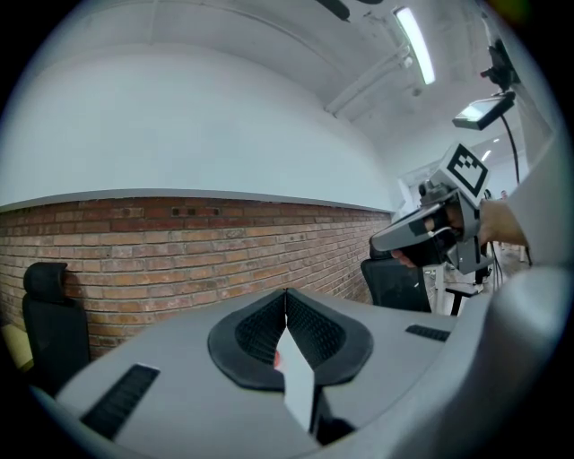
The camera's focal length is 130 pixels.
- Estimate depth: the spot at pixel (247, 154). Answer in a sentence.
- From the look of it, the spot at pixel (247, 154) is 0.625 meters from the camera.
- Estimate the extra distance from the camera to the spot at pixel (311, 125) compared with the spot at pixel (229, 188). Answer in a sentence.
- The front-to-back separation from the spot at pixel (229, 188) back to the spot at pixel (311, 125) is 0.529 meters.
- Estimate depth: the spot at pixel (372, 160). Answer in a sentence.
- Along the camera's viewing axis, the spot at pixel (372, 160) is 2.008 meters out.
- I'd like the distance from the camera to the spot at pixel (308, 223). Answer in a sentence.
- Along the camera's viewing axis, the spot at pixel (308, 223) is 0.965 meters out.
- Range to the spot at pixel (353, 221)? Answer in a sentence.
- In this image, the depth of the spot at pixel (353, 221) is roughly 1.354 meters.
